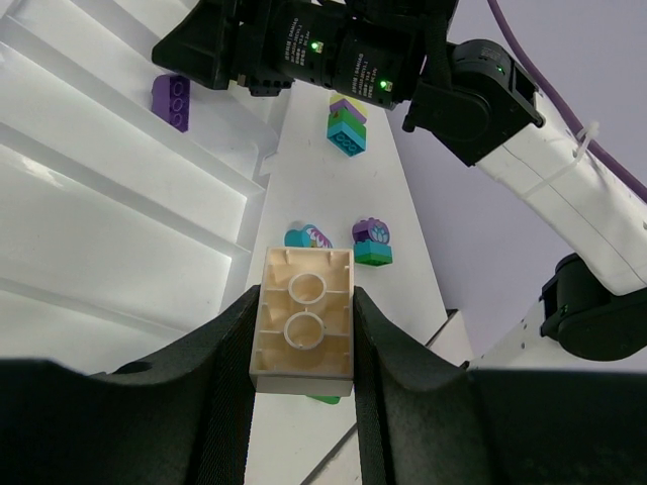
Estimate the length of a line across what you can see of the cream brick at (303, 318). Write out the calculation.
Actual span ~ 5.0 cm
Opposite edges: (300, 394), (306, 249)
Span in the image = sqrt((306 - 300)**2 + (394 - 249)**2) = 145 px
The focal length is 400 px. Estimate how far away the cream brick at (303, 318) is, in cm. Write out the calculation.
Depth = focal length * actual span / span in the image = 400 * 5.0 / 145 = 13.8 cm
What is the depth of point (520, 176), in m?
0.302
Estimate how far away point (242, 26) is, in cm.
28.9
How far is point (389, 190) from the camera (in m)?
0.766
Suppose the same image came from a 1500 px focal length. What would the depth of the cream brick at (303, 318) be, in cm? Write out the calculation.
Depth = focal length * actual span / span in the image = 1500 * 5.0 / 145 = 51.7 cm
